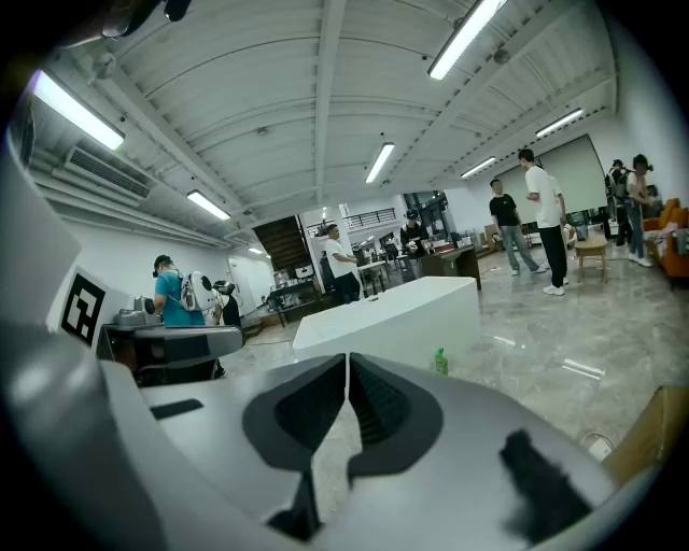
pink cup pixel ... No pink cup in view
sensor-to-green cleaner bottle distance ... 39.1in
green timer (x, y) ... Green timer not visible
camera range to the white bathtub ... 39.6in
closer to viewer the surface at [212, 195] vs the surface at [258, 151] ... The surface at [258, 151]
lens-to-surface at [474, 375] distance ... 33.8in
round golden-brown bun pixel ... No round golden-brown bun in this image
